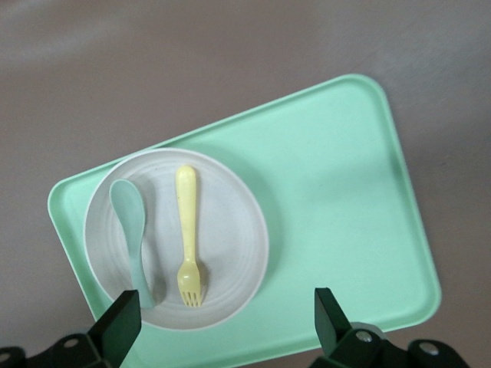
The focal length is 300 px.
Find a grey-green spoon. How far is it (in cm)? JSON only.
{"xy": [126, 201], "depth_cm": 31.2}
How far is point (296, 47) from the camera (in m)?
0.289
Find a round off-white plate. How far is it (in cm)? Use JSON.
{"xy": [232, 245], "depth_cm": 32.1}
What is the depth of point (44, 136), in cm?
33.2
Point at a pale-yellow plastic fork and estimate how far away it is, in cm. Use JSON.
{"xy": [188, 275], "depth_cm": 32.3}
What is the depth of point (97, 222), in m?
0.319
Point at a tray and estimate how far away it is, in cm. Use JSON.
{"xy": [316, 152], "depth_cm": 30.0}
